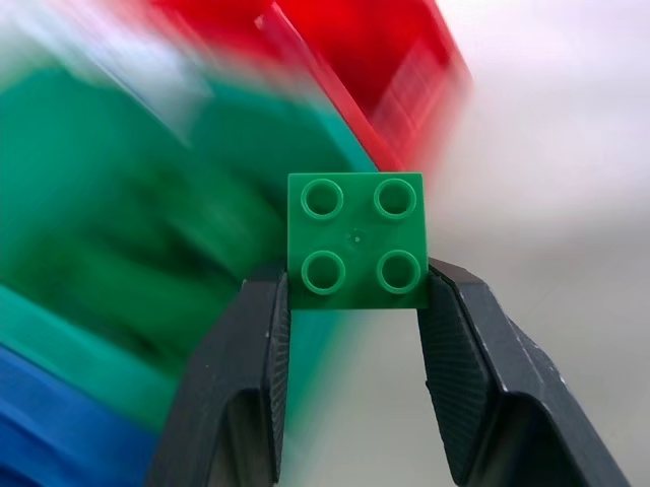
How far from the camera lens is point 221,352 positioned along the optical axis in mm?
61

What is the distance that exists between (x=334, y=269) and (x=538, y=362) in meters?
0.042

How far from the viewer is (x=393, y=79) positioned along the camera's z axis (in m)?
0.211

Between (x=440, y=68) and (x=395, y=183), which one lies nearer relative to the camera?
(x=395, y=183)

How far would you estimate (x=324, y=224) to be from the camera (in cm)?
8.9

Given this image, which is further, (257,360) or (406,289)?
(406,289)

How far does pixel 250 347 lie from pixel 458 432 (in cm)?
3.7

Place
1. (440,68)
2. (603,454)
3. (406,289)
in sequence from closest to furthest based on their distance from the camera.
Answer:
(603,454), (406,289), (440,68)

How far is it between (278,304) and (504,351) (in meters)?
0.038

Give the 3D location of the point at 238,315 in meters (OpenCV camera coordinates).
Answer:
(-0.015, 0.012, 0.068)

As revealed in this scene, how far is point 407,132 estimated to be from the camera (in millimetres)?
200

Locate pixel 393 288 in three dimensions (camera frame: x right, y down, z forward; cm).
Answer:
(1.4, 0.9, 8.4)

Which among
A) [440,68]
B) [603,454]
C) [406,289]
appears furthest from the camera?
[440,68]

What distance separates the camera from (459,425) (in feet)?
0.214

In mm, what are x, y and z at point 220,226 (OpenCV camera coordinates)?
(-45, -8, 174)

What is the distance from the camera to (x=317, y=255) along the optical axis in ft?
0.281

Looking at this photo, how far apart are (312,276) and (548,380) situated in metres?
0.048

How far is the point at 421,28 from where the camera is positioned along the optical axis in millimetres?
222

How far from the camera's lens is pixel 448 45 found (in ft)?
0.734

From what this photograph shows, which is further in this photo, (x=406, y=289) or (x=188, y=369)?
(x=406, y=289)

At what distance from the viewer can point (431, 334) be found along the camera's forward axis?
0.082 meters

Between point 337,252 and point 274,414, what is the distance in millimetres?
38
